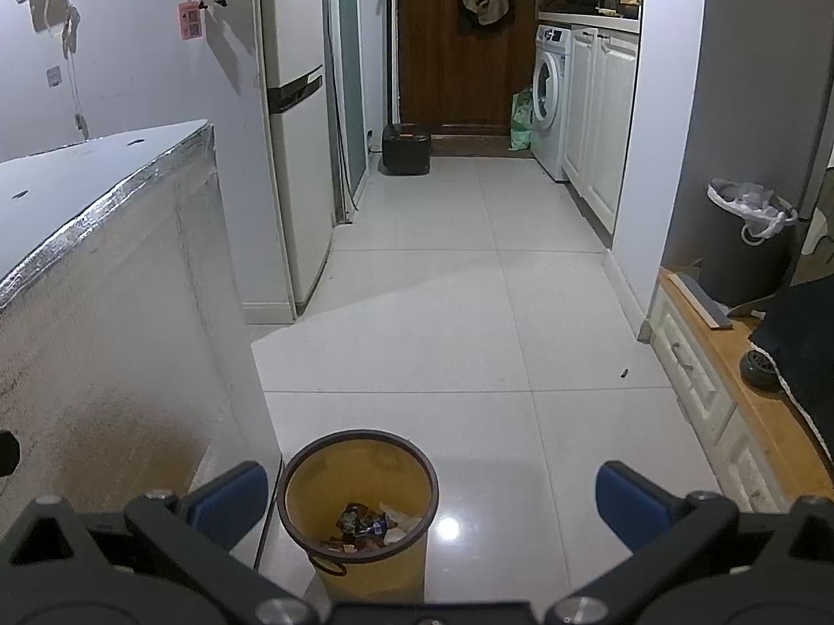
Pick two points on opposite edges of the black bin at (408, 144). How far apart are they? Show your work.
True size ~ 25.4 cm
Edge pixels: (382, 149), (430, 149)
Size in pixels = 430 - 382 = 48 px
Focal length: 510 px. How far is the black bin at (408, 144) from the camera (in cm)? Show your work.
Distance from the camera = focal length * true size / size in pixels = 510 * 25.4 / 48 = 269.9 cm
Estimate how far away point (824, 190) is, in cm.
73.0
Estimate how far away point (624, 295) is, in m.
1.589
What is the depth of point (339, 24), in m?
1.648
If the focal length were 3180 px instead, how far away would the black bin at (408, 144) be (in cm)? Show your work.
Distance from the camera = focal length * true size / size in pixels = 3180 * 25.4 / 48 = 1682.8 cm
